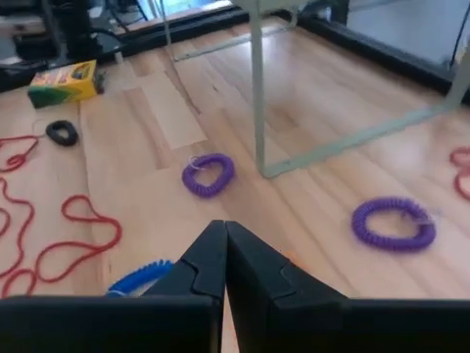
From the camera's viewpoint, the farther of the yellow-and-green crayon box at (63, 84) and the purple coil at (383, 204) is the yellow-and-green crayon box.
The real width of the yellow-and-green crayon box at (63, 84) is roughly 9.8 cm.
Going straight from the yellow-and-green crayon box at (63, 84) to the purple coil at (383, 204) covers 42.9 cm.
